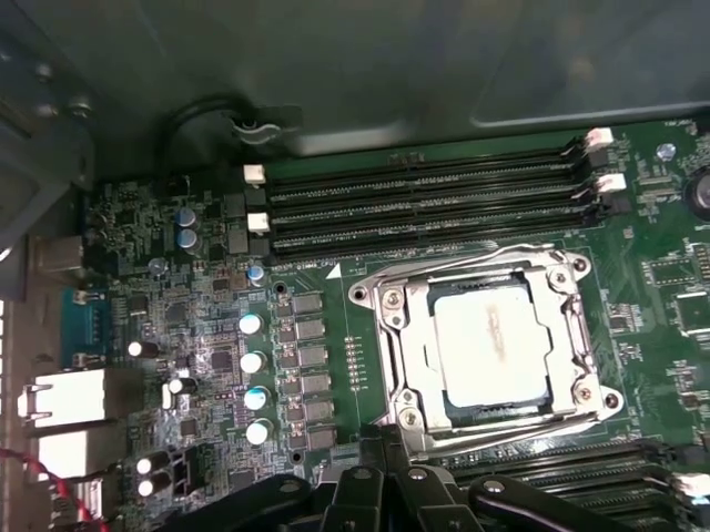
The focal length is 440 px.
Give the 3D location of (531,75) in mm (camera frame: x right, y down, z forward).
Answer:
(65, -72, 160)

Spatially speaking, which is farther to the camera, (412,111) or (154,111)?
(412,111)

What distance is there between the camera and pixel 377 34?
13.2 centimetres

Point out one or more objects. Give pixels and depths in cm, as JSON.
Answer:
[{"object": "cpu cover", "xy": [394, 331], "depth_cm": 17.3}, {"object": "green motherboard", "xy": [366, 287], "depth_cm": 18.1}]

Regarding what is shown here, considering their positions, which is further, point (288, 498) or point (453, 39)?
point (453, 39)

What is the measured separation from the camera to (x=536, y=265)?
18.0cm

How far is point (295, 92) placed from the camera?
0.154 m

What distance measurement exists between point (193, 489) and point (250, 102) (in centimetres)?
14.1

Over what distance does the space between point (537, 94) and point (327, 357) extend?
0.134m

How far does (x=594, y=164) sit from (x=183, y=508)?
0.207m

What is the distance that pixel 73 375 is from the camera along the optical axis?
145 millimetres

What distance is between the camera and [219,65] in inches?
5.33

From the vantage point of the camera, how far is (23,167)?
0.398 ft

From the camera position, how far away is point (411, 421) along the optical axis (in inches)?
6.59

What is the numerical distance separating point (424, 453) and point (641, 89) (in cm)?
17.1

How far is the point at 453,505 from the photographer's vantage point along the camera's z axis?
0.092 metres

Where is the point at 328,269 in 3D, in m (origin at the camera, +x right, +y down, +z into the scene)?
(-0.011, -0.001, 0.183)

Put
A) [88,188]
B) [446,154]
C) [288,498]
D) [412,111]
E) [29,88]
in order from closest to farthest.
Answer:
[288,498], [29,88], [88,188], [412,111], [446,154]
